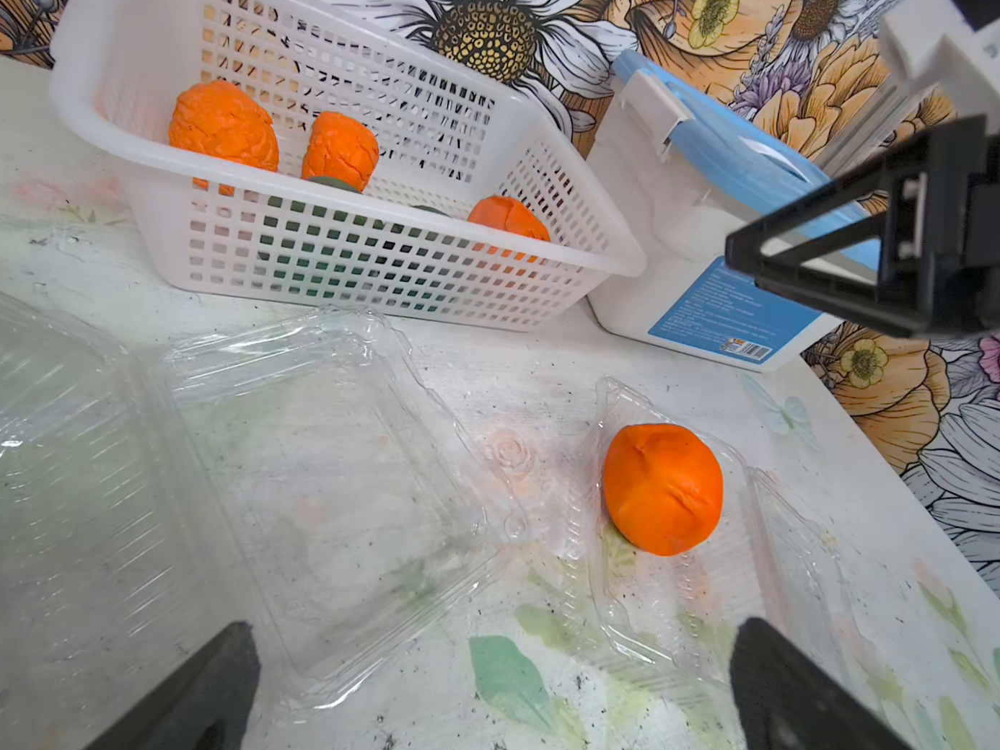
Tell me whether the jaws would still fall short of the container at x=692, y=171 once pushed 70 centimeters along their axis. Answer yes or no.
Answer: No.
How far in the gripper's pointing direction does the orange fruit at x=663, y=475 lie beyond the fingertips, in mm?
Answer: 176
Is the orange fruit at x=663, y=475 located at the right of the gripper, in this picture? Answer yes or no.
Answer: Yes.
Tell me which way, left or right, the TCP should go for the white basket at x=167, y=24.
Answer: left
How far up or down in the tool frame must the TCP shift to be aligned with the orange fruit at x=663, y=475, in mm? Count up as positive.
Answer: -96
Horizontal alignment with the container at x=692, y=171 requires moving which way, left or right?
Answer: right
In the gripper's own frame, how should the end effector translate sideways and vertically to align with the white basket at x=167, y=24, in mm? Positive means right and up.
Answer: [-229, 140]
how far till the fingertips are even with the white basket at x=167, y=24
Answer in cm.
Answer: 33.8
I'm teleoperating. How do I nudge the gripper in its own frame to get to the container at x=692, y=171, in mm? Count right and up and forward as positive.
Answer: [149, 50, 344]
